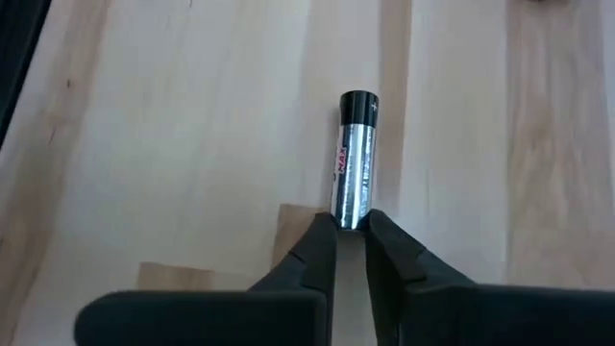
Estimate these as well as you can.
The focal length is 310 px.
Is the gap between the fingertips and the silver battery located at x=353, y=162 smaller than 6 cm? Yes or no?

yes

